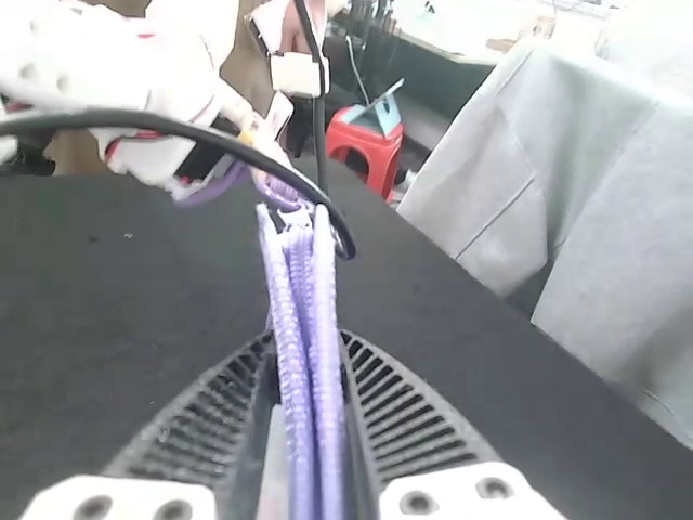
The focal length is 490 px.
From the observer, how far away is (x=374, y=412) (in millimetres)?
101

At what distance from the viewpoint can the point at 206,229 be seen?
1.853 ft

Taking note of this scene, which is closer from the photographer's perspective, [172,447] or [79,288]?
[172,447]

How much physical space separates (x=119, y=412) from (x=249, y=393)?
0.290 meters

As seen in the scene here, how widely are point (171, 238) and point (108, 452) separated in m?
0.259

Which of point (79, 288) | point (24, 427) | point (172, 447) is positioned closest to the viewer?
point (172, 447)

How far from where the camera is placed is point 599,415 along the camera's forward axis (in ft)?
1.454

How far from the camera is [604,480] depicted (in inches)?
15.16

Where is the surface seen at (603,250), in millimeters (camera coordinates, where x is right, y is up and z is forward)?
(326, 4, 608)

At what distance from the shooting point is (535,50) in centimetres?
62.0

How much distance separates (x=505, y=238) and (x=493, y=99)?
7.65 inches

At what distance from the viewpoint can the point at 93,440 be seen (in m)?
0.328

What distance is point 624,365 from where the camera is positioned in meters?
0.614

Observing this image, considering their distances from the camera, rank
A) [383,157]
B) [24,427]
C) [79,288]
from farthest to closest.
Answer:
[383,157] > [79,288] > [24,427]

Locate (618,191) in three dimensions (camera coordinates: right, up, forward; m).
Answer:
(0.331, 0.075, 0.584)

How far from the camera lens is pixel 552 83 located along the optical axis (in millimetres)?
613

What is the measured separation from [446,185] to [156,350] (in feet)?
1.612

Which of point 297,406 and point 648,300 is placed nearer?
point 297,406

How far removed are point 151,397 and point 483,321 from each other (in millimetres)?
336

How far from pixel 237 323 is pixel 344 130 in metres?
1.504

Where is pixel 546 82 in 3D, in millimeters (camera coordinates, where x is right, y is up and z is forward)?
(260, 216, 620)

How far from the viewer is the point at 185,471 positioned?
0.278 ft

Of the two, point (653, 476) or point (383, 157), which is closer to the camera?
point (653, 476)
